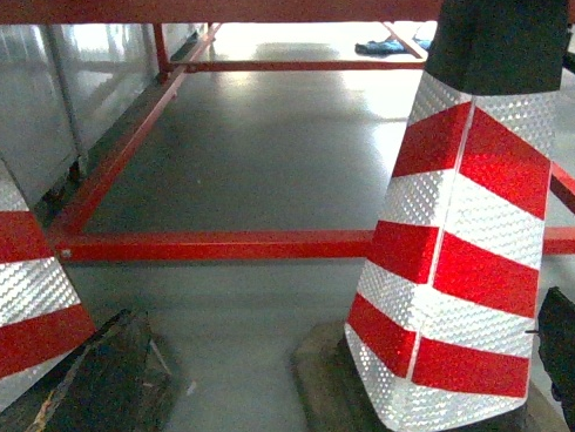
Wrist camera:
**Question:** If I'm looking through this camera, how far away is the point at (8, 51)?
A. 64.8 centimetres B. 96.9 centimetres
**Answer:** B.

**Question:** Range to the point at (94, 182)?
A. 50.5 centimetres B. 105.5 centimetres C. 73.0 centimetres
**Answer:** B.

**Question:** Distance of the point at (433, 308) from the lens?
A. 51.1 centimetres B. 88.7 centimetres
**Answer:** A.

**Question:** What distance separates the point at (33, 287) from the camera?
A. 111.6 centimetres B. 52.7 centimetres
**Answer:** B.

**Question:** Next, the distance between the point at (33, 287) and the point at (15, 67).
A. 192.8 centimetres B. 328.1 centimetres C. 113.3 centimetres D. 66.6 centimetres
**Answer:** D.

